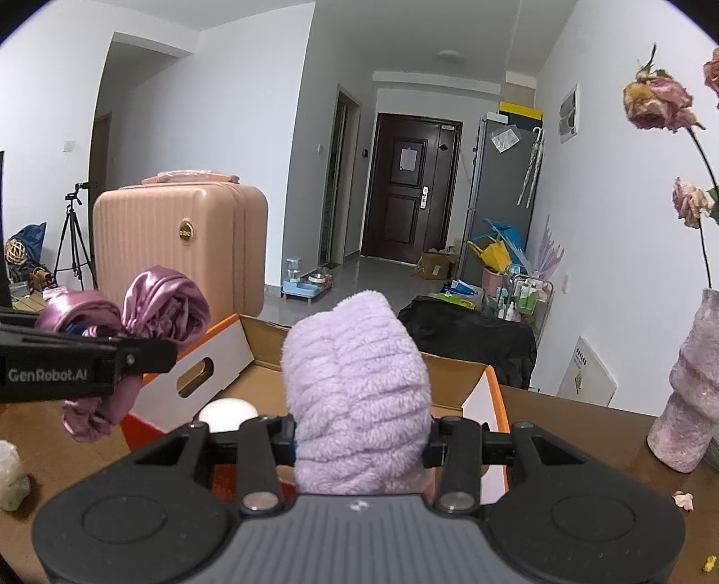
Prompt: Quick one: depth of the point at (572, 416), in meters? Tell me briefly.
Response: Estimated at 0.40m.

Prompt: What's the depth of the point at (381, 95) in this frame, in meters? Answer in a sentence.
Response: The depth is 3.90m.

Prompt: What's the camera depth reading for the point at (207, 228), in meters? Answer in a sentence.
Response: That's 0.37m.

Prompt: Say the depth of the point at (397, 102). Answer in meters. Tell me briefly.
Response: Around 3.88m.

